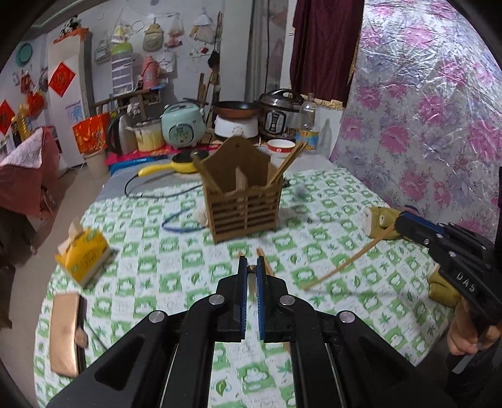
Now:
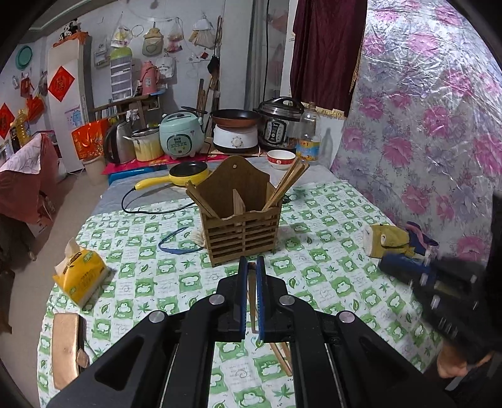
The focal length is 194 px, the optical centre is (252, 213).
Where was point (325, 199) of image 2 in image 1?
[325, 184]
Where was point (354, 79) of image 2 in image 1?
[351, 71]
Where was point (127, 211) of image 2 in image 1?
[130, 196]
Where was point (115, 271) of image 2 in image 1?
[118, 251]
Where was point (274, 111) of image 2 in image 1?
[274, 103]
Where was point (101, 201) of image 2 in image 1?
[103, 190]
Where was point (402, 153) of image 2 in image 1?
[399, 140]
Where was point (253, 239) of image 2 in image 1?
[255, 216]
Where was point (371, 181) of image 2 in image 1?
[369, 169]
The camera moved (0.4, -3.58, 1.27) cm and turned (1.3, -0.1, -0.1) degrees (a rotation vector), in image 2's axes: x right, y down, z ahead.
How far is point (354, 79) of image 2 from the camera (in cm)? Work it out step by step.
In image 1: (351, 71)
Lens distortion: too large to triangulate
Estimated depth ≈ 54.4 cm
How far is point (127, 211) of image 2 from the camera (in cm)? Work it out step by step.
In image 1: (130, 196)
Lens distortion: too large to triangulate
Estimated depth ≈ 51.8 cm
